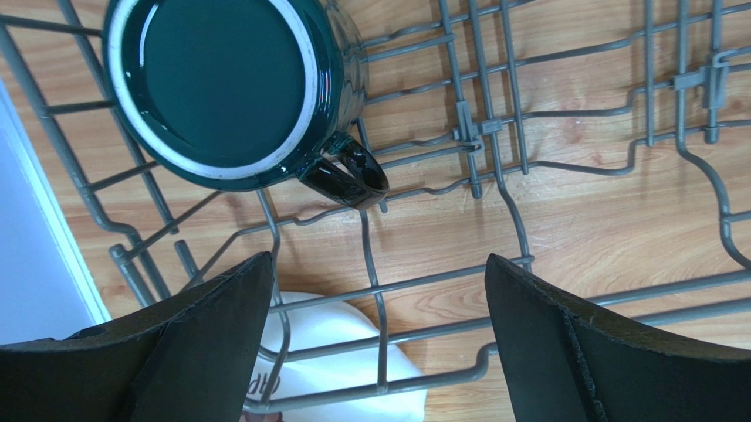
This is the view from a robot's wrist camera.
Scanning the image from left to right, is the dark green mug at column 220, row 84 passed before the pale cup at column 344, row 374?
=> yes
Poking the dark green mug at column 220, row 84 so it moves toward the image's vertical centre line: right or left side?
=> left
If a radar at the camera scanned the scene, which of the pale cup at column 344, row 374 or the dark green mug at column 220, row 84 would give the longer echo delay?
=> the pale cup
